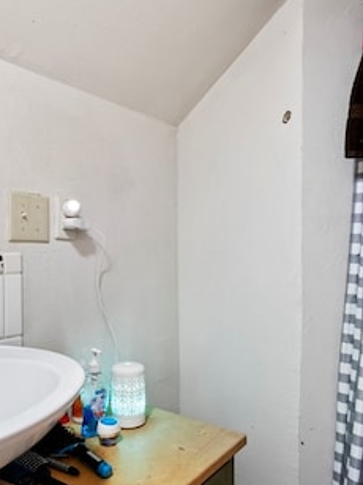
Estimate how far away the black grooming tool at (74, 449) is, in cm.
83.9
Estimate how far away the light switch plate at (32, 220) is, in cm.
99.6
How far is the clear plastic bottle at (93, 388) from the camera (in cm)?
104.1
